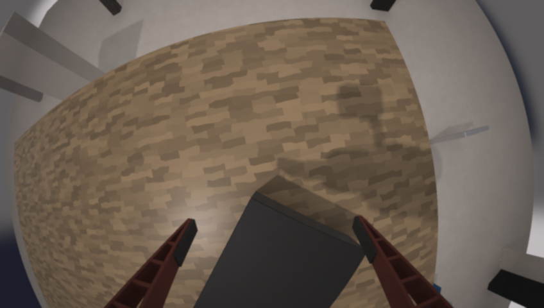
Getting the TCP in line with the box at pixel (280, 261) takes 0.3 inches right and 3.2 inches down.
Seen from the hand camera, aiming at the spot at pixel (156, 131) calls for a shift up.
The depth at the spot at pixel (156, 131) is 9.5 inches.
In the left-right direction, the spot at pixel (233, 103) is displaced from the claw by 2.1 inches left.
